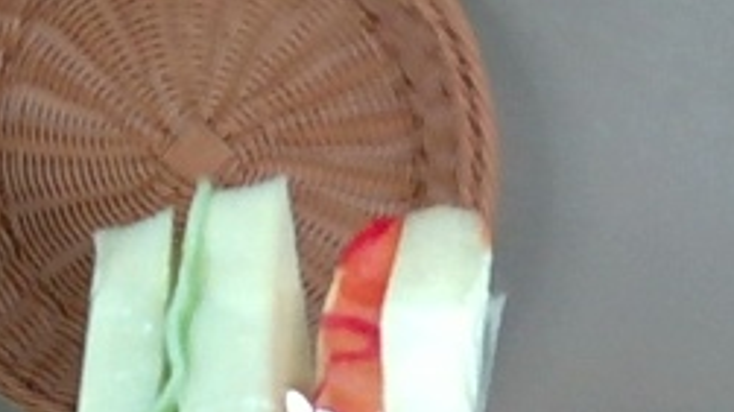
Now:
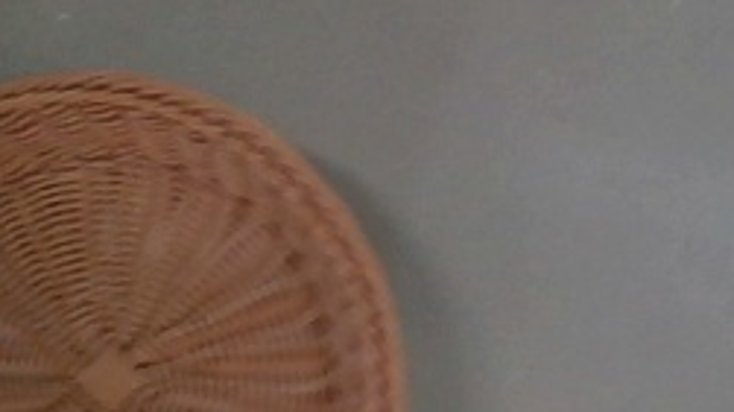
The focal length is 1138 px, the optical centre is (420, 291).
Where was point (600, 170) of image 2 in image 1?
out of view
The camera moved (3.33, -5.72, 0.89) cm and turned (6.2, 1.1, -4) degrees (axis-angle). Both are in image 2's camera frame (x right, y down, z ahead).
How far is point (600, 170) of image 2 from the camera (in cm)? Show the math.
Same point in image 1: out of view, so can't triangulate
Depth ≈ 54.9 cm
